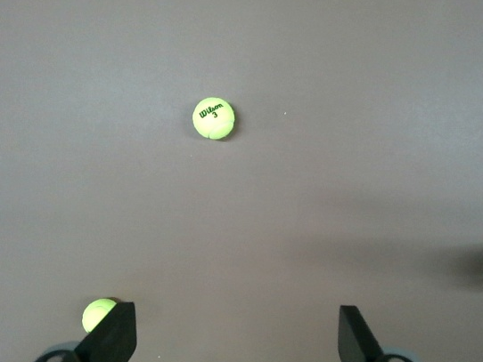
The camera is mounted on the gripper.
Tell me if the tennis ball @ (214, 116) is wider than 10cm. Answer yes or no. No.
